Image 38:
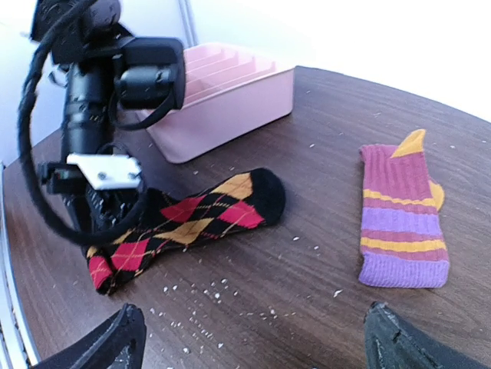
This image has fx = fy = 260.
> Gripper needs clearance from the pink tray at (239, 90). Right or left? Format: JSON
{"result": "right"}
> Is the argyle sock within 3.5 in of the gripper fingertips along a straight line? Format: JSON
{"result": false}
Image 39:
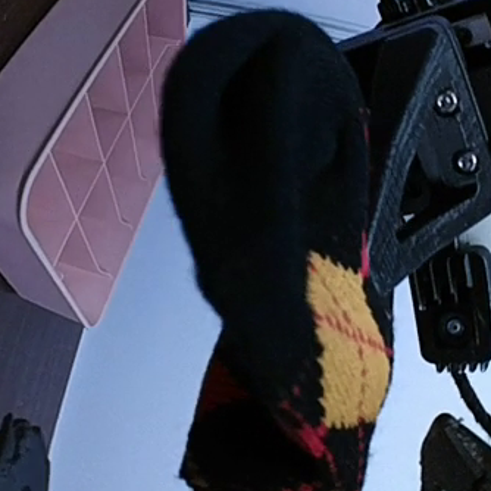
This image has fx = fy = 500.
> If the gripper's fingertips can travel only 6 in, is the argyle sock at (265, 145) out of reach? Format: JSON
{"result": false}
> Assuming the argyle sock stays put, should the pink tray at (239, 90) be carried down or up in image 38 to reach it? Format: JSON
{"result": "down"}
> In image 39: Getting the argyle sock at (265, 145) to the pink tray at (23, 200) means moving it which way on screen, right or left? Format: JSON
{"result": "left"}
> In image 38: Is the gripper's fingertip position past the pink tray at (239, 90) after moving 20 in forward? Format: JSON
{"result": true}
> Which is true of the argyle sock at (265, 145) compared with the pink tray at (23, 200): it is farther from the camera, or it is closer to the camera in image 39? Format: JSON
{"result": "closer"}
